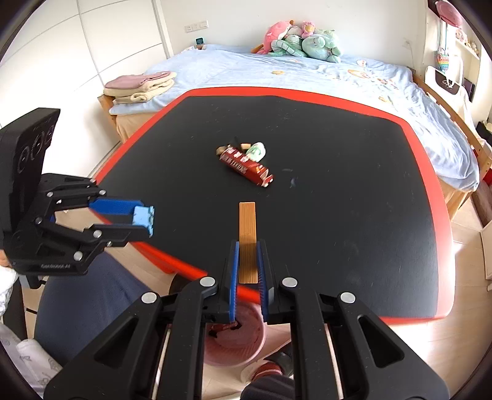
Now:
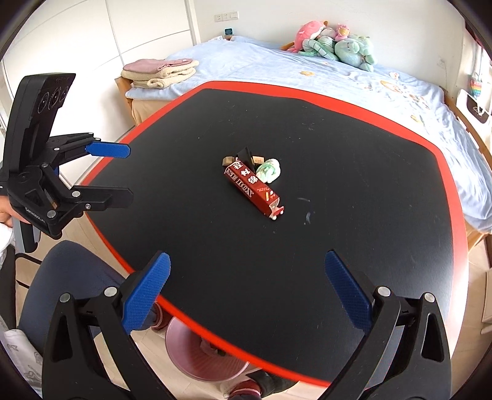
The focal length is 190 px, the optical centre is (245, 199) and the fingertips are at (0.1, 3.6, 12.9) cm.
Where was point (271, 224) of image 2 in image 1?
[264, 191]
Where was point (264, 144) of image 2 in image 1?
[248, 134]
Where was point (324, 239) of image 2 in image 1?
[308, 196]
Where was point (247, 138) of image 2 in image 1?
[233, 132]
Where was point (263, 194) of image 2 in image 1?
[254, 169]
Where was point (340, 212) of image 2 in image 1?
[318, 175]
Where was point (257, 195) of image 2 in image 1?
[249, 170]
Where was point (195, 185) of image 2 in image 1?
[196, 172]
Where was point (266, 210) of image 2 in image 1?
[258, 180]
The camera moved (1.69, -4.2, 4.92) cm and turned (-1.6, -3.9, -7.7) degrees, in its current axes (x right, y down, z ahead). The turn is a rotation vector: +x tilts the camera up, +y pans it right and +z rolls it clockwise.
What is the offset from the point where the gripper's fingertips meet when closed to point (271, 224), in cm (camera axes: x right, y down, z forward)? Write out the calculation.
In image 1: (264, 191)
Lens distortion: small
Without the rotation = (264, 191) rotated by (1.6, 3.9, 7.7) degrees = (278, 189)
Parallax in y = 189 - 224 = -35 px
Pixels from centre = 189 - 199 = -10 px
Depth = (focal length × move down - pixels from centre × move ahead) / parallax = (190 × (-4.2) - (-10) × 4.92) / (-35) = (-798 - (-49.2)) / (-35) = -748.8 / (-35) = 21.4 cm
Right of the camera = (x - centre x) × depth / focal length = (271 - 245) × 21.4 / 190 = 2.9 cm
Down from the camera = (y - centre y) × depth / focal length = (224 - 199) × 21.4 / 190 = 2.8 cm
From the fingertips = (right, down, depth) - fingertips = (2.9, 2.8, 21.4) - (0.1, 3.6, 12.9) = (2.8, -0.8, 8.5) cm
Between the fingers? no
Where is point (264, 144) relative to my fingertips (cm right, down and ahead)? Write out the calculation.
In image 1: (248, 134)
Lens distortion: too large to triangulate
Estimated depth ≈ 29.6 cm
Right of the camera ≈ 3.0 cm
Down from the camera ≈ -9.0 cm
From the fingertips = (right, down, depth) - fingertips = (3.0, -9.0, 29.6) - (0.1, 3.6, 12.9) = (2.9, -12.6, 16.7) cm
Between the fingers? no
